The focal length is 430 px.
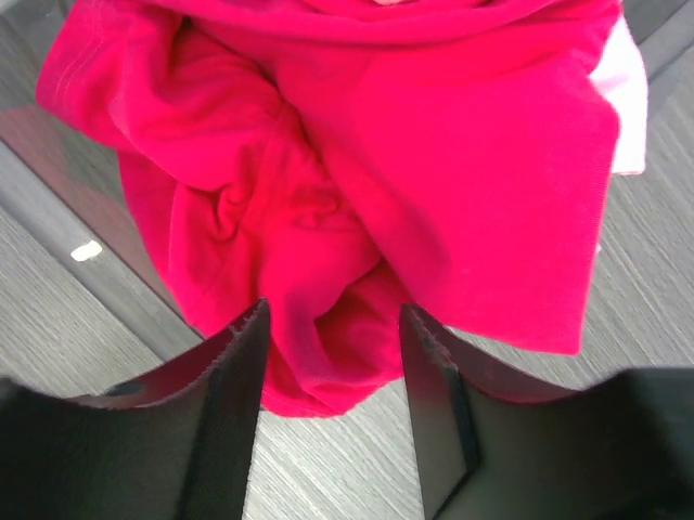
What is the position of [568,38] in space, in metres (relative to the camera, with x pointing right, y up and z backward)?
(0.074, 0.075, -0.141)

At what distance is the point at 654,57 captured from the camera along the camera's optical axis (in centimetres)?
29.1

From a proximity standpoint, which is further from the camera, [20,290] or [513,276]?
[20,290]

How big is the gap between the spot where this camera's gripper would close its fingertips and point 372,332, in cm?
2.0

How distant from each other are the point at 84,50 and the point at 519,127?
19.1cm

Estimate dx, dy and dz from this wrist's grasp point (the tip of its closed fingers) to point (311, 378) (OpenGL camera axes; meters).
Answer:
(-0.010, -0.024, -0.006)

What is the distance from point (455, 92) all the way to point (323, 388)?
114 millimetres

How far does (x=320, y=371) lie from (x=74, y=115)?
0.533ft

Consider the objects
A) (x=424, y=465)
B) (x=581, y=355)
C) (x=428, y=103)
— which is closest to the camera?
(x=424, y=465)

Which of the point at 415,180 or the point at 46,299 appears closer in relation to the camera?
the point at 415,180

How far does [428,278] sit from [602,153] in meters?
0.07

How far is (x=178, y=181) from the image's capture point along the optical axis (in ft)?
0.60

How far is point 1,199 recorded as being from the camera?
0.773ft

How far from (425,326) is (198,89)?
15.0cm

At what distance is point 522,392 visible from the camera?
0.240 feet

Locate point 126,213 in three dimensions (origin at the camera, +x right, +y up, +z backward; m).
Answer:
(-0.129, 0.028, -0.246)

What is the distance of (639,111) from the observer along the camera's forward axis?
17.3 cm

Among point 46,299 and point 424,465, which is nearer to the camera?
point 424,465

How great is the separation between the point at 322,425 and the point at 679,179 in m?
0.30

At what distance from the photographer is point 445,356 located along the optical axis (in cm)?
9.6

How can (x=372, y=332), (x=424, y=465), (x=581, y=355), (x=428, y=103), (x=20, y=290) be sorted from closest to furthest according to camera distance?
1. (x=424, y=465)
2. (x=428, y=103)
3. (x=372, y=332)
4. (x=20, y=290)
5. (x=581, y=355)

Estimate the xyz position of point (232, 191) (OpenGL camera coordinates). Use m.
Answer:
(-0.049, 0.030, -0.182)

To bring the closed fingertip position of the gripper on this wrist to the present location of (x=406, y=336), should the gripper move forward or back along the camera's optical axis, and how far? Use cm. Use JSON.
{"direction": "back", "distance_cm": 2.1}

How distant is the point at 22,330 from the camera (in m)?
0.24

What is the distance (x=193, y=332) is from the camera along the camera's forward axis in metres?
0.26

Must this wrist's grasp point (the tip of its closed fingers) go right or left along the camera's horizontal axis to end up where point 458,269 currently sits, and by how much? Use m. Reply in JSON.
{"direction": "right", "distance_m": 0.041}

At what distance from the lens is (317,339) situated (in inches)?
6.24
